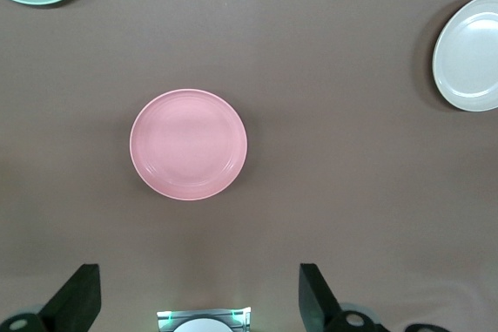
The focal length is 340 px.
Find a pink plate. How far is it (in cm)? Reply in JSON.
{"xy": [187, 134], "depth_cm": 58.8}
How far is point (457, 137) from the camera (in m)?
0.631
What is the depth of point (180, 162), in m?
0.601
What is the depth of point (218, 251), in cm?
66.4
